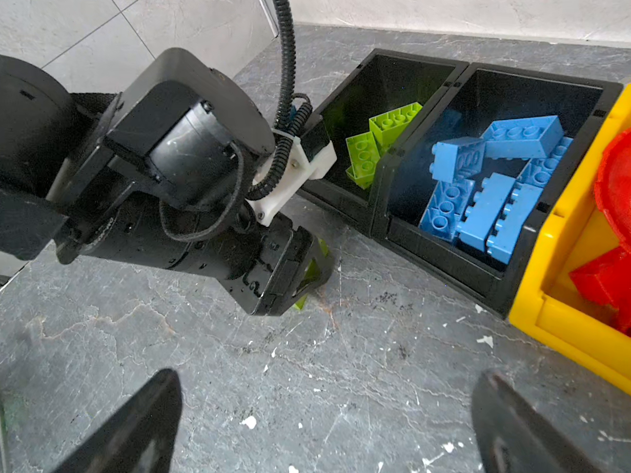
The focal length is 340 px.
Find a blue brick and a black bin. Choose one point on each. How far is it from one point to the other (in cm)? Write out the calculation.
Blue brick: pixel (521, 138), depth ~ 31.2 cm
Black bin: pixel (494, 93), depth ~ 32.3 cm
Offset across the image ~ 4.6 cm
Depth offset = 32.3 - 31.2 = 1.1 cm
Distance = sqrt(offset across the image**2 + depth offset**2) = sqrt(4.6**2 + 1.1**2) = 4.7 cm
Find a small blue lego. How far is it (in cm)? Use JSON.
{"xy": [456, 153], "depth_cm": 29.1}
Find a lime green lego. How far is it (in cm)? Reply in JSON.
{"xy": [388, 125], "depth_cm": 38.6}
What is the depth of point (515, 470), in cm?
7.7
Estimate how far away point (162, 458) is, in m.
0.07
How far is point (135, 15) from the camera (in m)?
0.62
